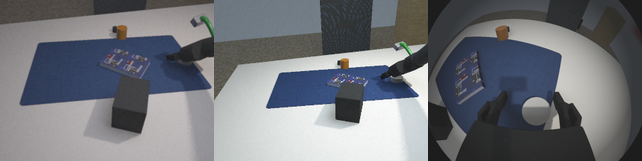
Depth reading at the cylinder @ (x=536, y=111)? (in inches) Format: JSON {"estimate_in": 5.3}
How far do you reckon the book @ (x=468, y=77) is from the cylinder @ (x=536, y=111)? (in inches) Format: JSON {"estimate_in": 8.3}
Next, the distance between the spot at pixel (x=612, y=68) and the spot at pixel (x=485, y=62). (in inches) Format: JSON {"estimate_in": 28.8}
Could you estimate how far the spot at pixel (x=485, y=62) is from the camera? (in inches) Format: JSON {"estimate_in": 7.7}
How far away does the book @ (x=468, y=77) sit from the point where this was shot? (in inches) Format: JSON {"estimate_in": 5.8}
Can you measure the spot at pixel (x=462, y=60) to the spot at pixel (x=603, y=103)? (in inches) Format: JSON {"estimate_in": 22.8}
Which is closest to the camera between the spot at pixel (x=560, y=94) and the spot at pixel (x=592, y=59)? Format: JSON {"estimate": "spot at pixel (x=560, y=94)"}
